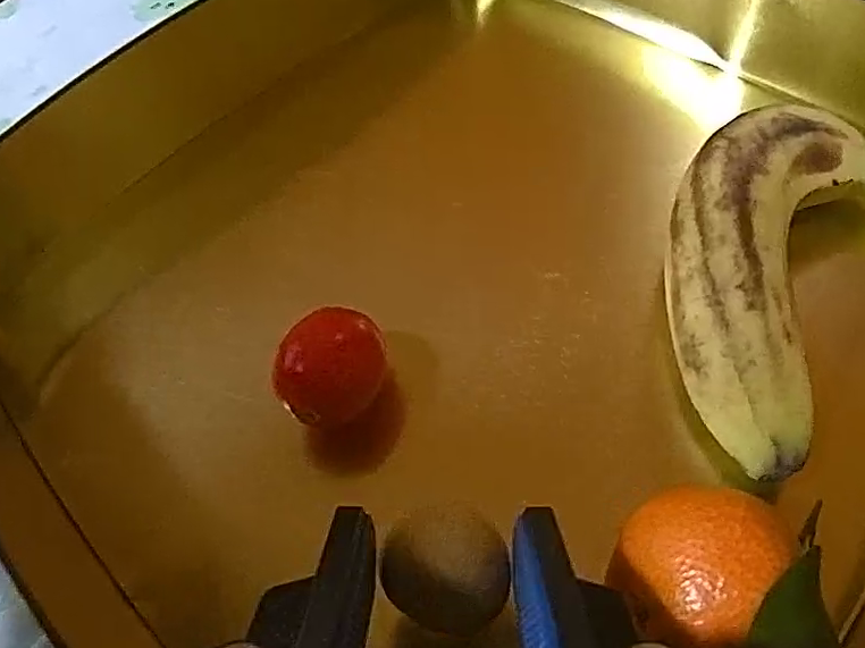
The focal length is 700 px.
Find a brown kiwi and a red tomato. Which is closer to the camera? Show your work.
Brown kiwi: pixel (445, 564), depth ≈ 11.3 cm
Red tomato: pixel (330, 365), depth ≈ 16.2 cm
Depths: 11.3 < 16.2
Answer: brown kiwi
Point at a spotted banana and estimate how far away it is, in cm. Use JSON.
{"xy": [740, 299], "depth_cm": 14.7}
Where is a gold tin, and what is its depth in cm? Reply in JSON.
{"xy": [185, 186], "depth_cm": 24.5}
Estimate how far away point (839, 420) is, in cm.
16.0
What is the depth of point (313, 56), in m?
0.282
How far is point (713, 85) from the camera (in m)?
0.239
